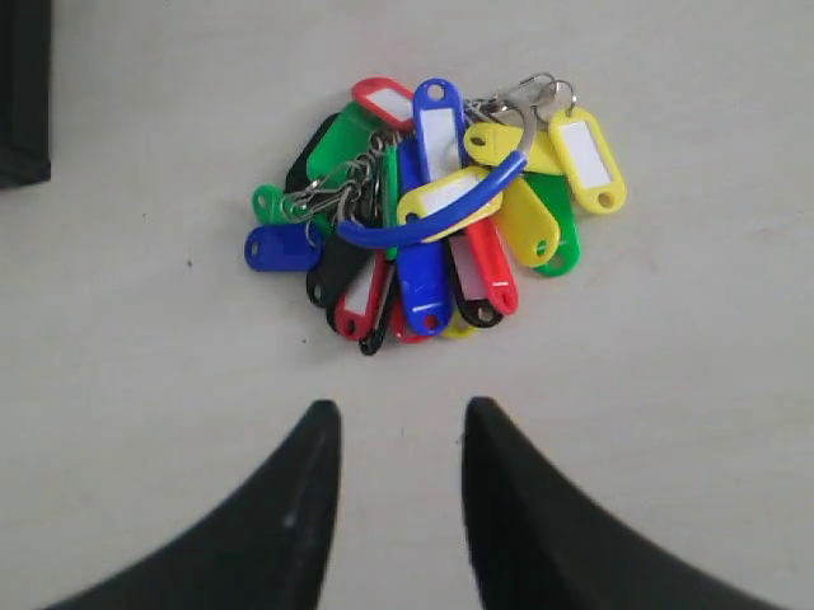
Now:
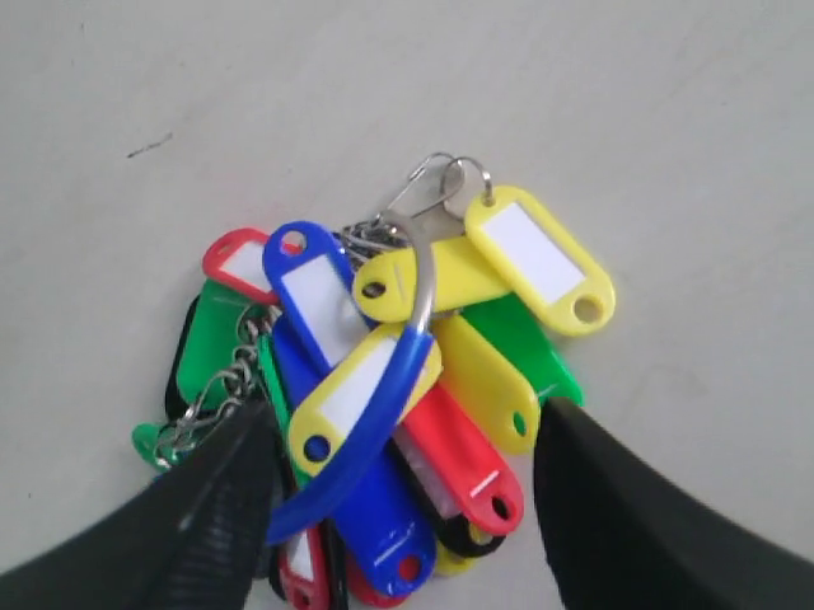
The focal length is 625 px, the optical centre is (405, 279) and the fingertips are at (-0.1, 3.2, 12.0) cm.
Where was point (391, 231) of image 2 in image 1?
[501, 109]
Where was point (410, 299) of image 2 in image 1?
[500, 153]
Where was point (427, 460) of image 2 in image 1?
[471, 257]
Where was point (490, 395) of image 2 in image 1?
[527, 228]
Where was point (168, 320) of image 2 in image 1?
[302, 126]
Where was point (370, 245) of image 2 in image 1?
[480, 115]
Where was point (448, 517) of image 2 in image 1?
[467, 299]
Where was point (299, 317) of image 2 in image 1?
[422, 141]
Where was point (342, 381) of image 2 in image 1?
[438, 188]
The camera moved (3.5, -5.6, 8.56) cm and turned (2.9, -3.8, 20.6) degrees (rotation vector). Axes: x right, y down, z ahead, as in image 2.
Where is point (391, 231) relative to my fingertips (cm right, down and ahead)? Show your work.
Same point in image 1: (501, 109)
Lens distortion: small
Without the rotation = (501, 109) rotated by (-2.9, 3.8, -20.6) degrees = (481, 111)
Disparity in y = 111 − 231 = -120 px
Pixels from centre = 111 − 279 = -168 px
Depth = (focal length × move down − pixels from centre × move ahead) ÷ disparity = (625 × (-5.6) − (-168) × 8.56) ÷ (-120) = (-3500 − (-1438.08)) ÷ (-120) = -2061.92 ÷ (-120) = 17.2 cm
Right of the camera = (x − centre x) × depth ÷ focal length = (391 − 405) × 17.2 ÷ 625 = -0.4 cm
Down from the camera = (y − centre y) × depth ÷ focal length = (231 − 279) × 17.2 ÷ 625 = -1.3 cm
Offset = (right, down, depth) − fingertips = (-0.4, -1.3, 17.2) − (-0.1, 3.2, 12.0) = (-0.3, -4.5, 5.2) cm
Between the fingers? no
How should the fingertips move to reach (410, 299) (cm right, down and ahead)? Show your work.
Same point in image 1: (500, 153)
Lens distortion: small
Without the rotation = (500, 153) rotated by (-2.9, 3.8, -20.6) degrees = (496, 151)
Disparity in y = 151 − 299 = -148 px
Pixels from centre = 151 − 279 = -128 px
Depth = (focal length × move down − pixels from centre × move ahead) ÷ disparity = (625 × (-5.6) − (-128) × 8.56) ÷ (-148) = (-3500 − (-1095.68)) ÷ (-148) = -2404.32 ÷ (-148) = 16.2 cm
Right of the camera = (x − centre x) × depth ÷ focal length = (410 − 405) × 16.2 ÷ 625 = 0.1 cm
Down from the camera = (y − centre y) × depth ÷ focal length = (299 − 279) × 16.2 ÷ 625 = 0.5 cm
Offset = (right, down, depth) − fingertips = (0.1, 0.5, 16.2) − (-0.1, 3.2, 12.0) = (0.2, -2.7, 4.2) cm
Between the fingers? no
